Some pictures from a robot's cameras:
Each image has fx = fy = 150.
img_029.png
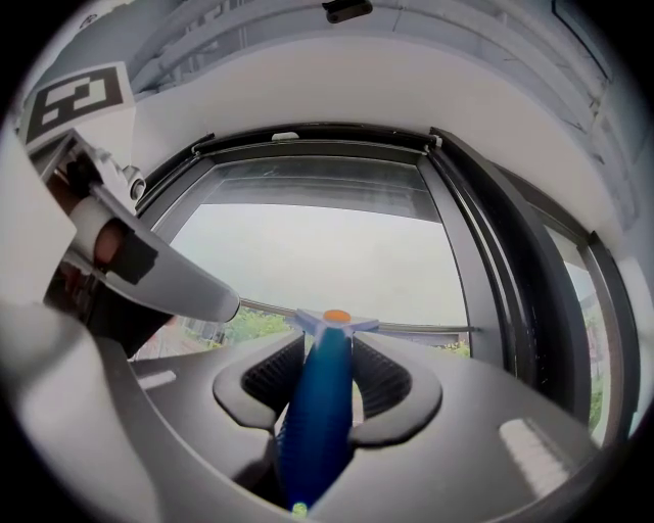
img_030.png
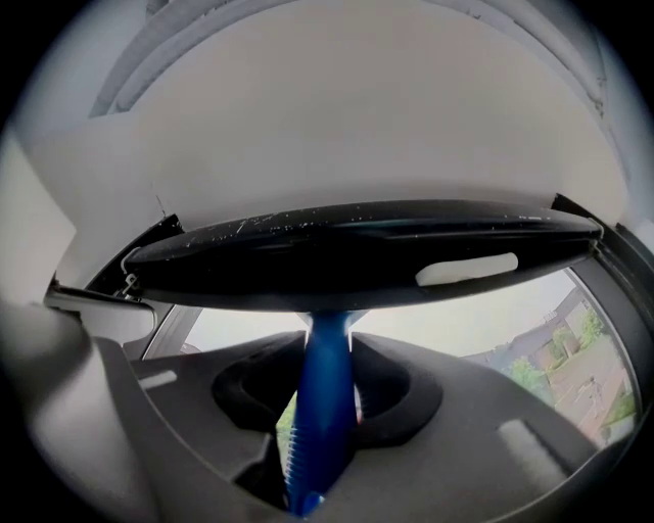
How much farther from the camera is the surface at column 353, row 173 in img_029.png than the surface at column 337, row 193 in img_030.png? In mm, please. 181
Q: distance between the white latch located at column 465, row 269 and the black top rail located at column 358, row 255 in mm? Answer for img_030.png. 67
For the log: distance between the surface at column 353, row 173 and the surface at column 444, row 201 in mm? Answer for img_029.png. 238
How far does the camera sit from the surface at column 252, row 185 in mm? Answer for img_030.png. 195
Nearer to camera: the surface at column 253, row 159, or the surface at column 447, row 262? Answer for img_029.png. surface at column 447, row 262
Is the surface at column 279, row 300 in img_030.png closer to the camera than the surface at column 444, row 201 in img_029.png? yes
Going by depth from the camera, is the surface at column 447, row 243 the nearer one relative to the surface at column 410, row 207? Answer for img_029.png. yes
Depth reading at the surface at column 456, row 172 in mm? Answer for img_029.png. 227
